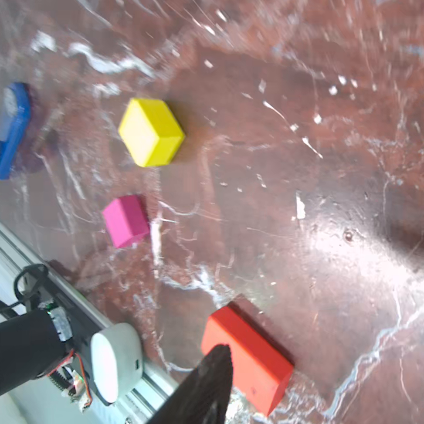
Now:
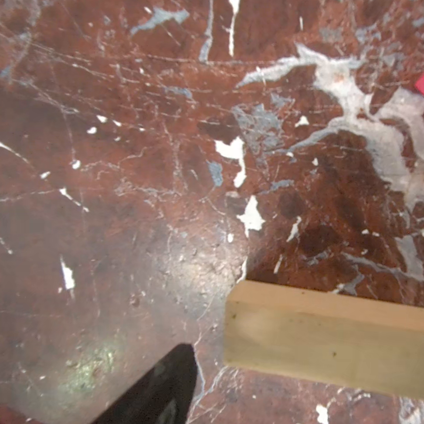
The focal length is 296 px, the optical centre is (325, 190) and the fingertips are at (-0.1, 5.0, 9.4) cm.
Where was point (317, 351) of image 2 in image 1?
out of view
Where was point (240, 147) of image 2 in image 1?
out of view
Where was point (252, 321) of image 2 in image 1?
out of view
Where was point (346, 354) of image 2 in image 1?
out of view
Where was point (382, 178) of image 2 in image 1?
out of view
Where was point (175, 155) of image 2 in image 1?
[401, 109]
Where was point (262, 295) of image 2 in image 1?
out of view
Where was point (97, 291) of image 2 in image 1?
[320, 223]
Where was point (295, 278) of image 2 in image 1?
out of view
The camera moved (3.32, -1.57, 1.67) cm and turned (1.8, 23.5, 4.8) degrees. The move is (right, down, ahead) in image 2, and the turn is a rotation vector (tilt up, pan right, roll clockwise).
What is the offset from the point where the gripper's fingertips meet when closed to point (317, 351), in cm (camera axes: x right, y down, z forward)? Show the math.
Match in image 1: out of view, so can't triangulate
Depth by eye ≈ 10.1 cm
Right of the camera ≈ -0.3 cm
Down from the camera ≈ 5.2 cm
From the fingertips = (right, down, depth) - fingertips = (-0.3, 5.2, 10.1) - (-0.1, 5.0, 9.4) = (-0.2, 0.2, 0.7) cm
Between the fingers? maybe
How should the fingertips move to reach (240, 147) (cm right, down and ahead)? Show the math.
Match in image 1: out of view, so can't triangulate
Depth by eye ≈ 10.8 cm
Right of the camera = (x - centre x) * depth / focal length = (240 - 325) * 10.8 / 296 = -3.1 cm
Down from the camera = (y - centre y) * depth / focal length = (147 - 190) * 10.8 / 296 = -1.6 cm
From the fingertips = (right, down, depth) - fingertips = (-3.1, -1.6, 10.8) - (-0.1, 5.0, 9.4) = (-3.0, -6.6, 1.4) cm
Between the fingers? no
